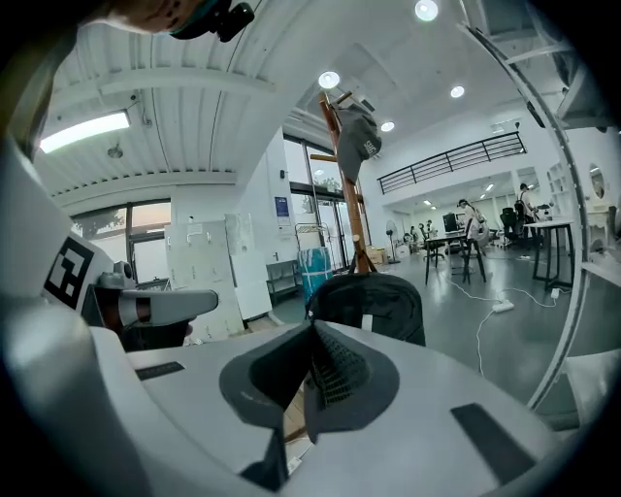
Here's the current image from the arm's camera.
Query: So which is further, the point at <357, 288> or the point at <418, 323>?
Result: point at <357, 288>
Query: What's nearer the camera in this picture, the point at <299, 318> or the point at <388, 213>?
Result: point at <299, 318>
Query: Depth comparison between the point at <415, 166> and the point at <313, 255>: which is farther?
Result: point at <415, 166>
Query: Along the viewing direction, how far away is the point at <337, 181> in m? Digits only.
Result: 4.83
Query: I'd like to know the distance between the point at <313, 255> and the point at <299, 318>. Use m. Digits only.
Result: 1.05
